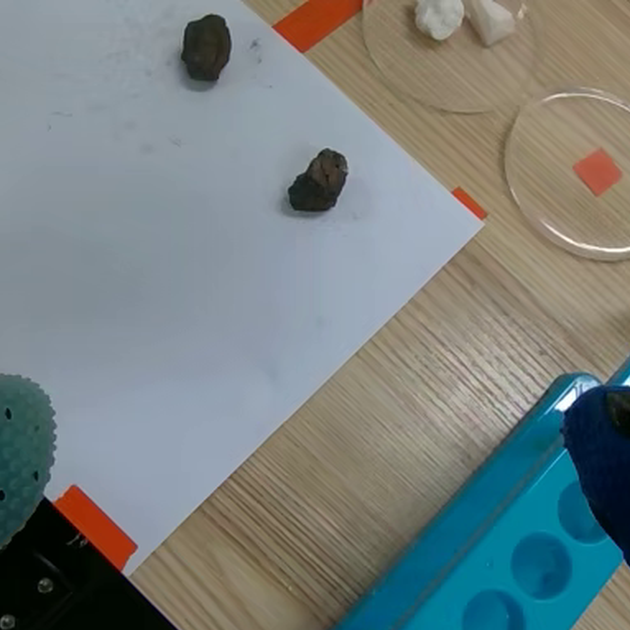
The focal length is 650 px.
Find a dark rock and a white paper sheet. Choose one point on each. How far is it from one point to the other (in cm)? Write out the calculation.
Dark rock: at (316, 189), depth ~ 27.0 cm
White paper sheet: at (63, 214), depth ~ 26.4 cm
Difference in the image plane ~ 10.5 cm
Depth difference = 27.0 - 26.4 = 0.6 cm
Total distance = sqrt(difference in the image plane**2 + depth difference**2) = sqrt(10.5**2 + 0.6**2) = 10.5 cm
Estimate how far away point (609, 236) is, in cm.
31.4
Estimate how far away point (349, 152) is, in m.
0.30
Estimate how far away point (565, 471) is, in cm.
22.2
